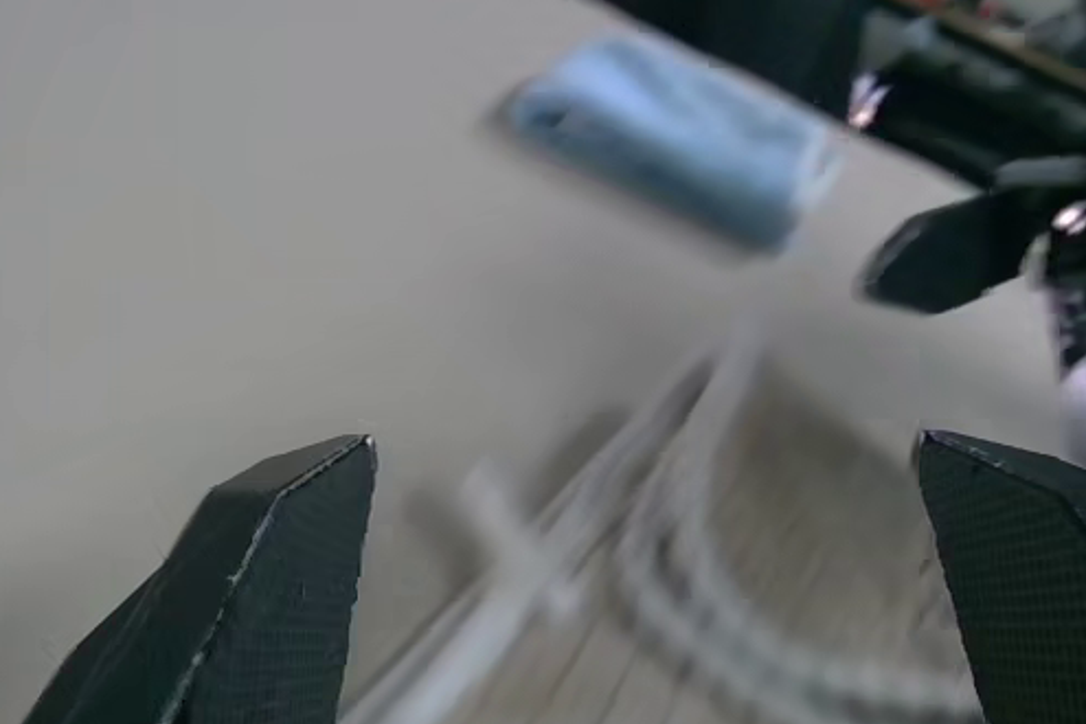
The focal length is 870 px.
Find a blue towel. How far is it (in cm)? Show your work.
Position in the image: (643, 115)
Edges: (551, 70), (818, 198)
Apparent span = √((818 − 551)² + (198 − 70)²) = 296 px
True span ≈ 14.9 cm
Distance from the camera = focal length × true span / apparent span = 870 × 14.9 / 296 = 43.8 cm
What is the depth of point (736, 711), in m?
0.195
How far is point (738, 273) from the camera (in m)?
0.401
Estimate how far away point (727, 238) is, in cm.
43.2
